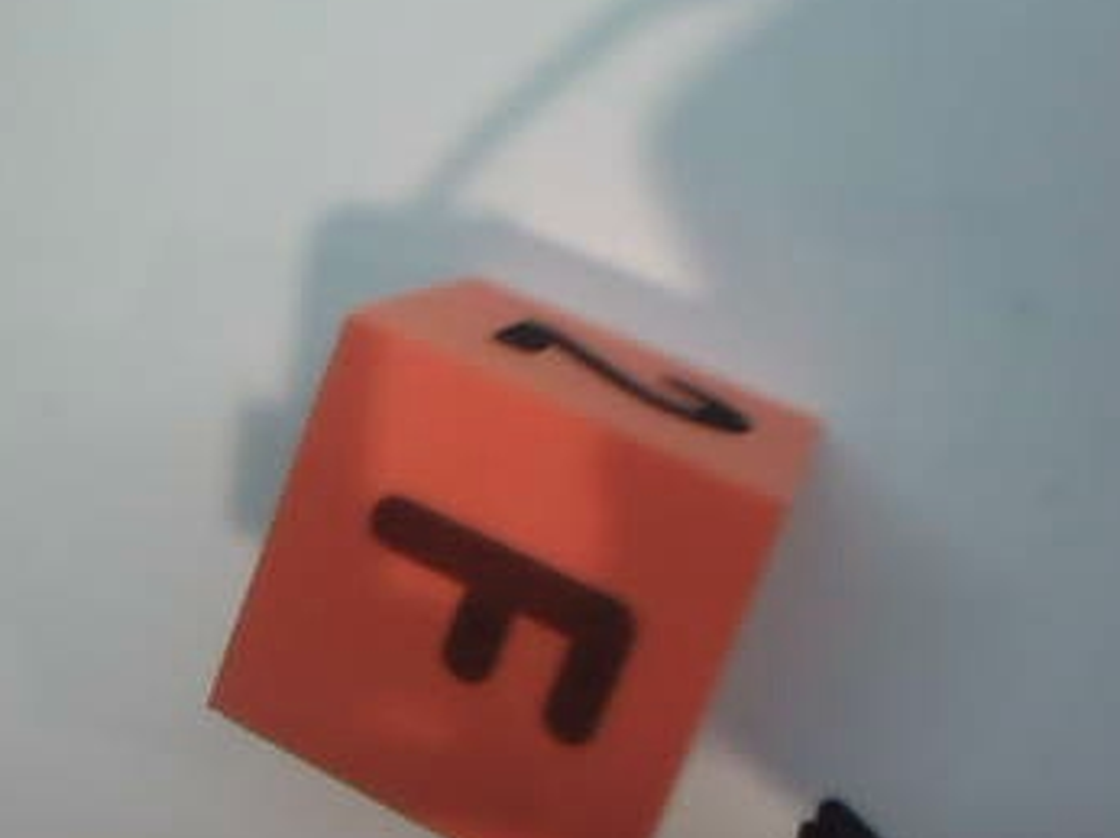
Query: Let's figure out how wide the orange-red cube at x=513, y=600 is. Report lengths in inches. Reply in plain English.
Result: The breadth of the orange-red cube at x=513, y=600 is about 1.9 in.
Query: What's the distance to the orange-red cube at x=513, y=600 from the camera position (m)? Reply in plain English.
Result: The orange-red cube at x=513, y=600 appears at a camera distance of 0.155 m.
